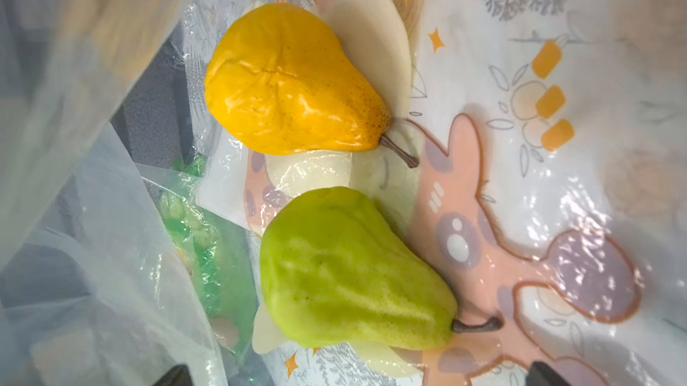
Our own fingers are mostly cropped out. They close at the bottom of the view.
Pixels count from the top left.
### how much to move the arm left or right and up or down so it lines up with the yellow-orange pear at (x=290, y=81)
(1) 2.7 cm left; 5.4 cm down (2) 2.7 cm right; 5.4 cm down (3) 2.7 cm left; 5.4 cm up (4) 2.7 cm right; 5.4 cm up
3

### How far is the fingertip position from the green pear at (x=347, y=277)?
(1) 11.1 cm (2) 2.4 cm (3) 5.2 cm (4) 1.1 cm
3

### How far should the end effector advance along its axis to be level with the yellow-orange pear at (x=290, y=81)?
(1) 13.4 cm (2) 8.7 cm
2

